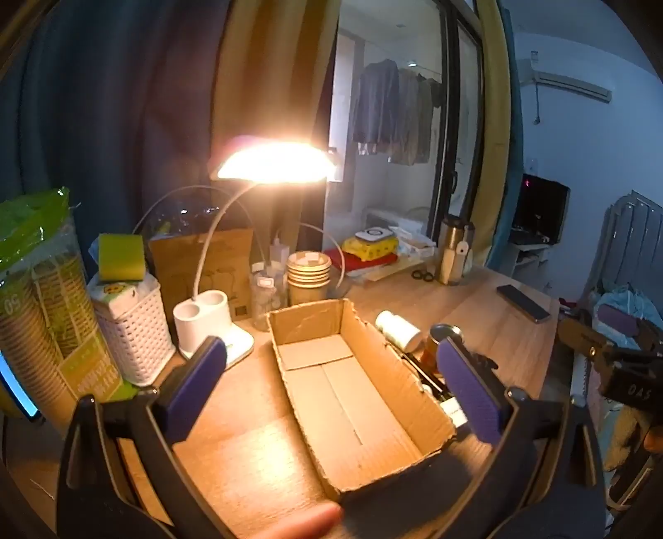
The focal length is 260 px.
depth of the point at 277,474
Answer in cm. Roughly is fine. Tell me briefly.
The range from the camera to the point at 277,474 is 19cm.
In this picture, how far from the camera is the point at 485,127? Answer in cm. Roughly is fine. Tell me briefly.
The point at 485,127 has a depth from the camera of 100cm.
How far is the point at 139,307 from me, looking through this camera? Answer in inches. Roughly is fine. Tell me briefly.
Relative to the camera, the point at 139,307 sits at a depth of 9in.
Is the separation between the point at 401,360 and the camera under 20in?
yes
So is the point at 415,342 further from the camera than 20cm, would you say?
yes
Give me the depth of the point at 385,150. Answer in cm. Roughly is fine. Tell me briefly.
The z-distance from the camera to the point at 385,150 is 172cm.
